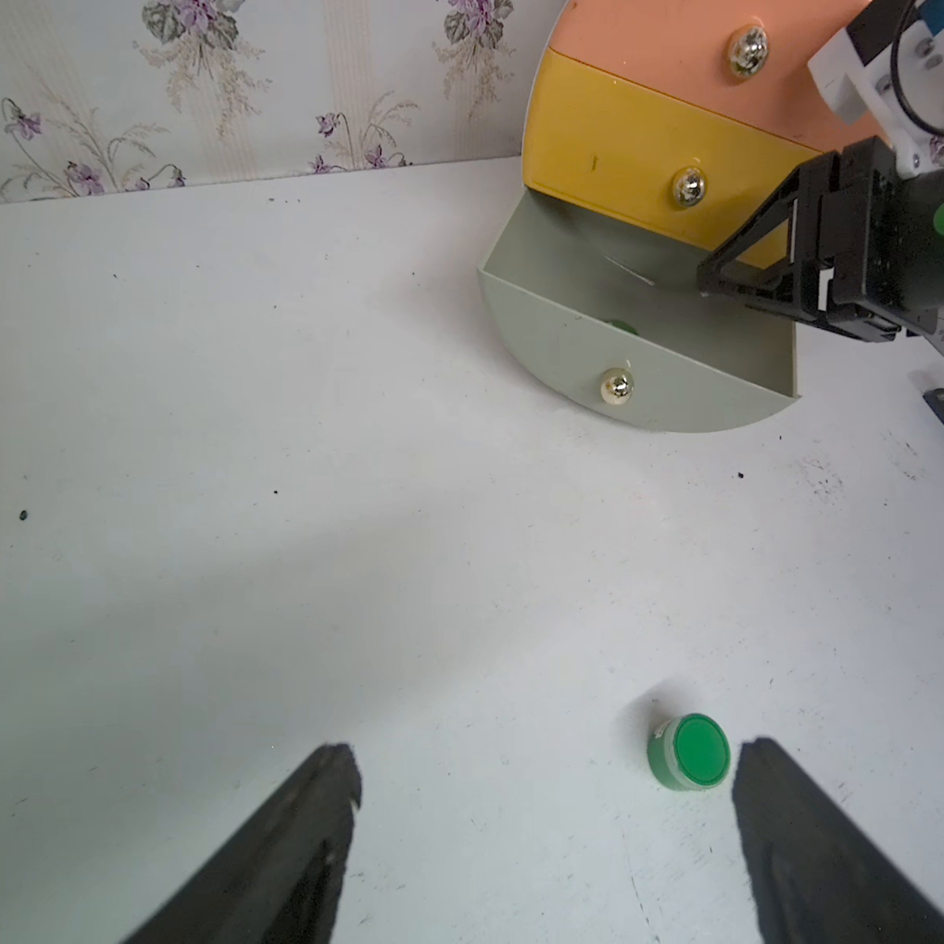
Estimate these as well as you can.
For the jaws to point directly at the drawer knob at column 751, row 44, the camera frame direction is up.
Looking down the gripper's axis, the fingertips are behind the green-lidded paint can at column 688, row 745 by 121 mm.
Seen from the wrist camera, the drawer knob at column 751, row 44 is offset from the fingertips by 109 mm to the right.
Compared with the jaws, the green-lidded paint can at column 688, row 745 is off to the right.
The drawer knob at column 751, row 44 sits 285 mm from the camera.
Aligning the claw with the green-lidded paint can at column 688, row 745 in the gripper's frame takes 71 mm to the right and 157 mm down.
